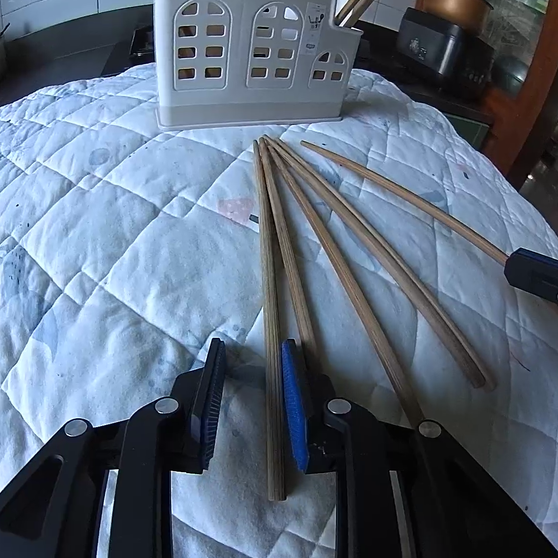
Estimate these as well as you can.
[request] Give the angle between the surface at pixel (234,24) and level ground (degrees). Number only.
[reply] 88
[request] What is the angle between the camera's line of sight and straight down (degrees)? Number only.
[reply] 37
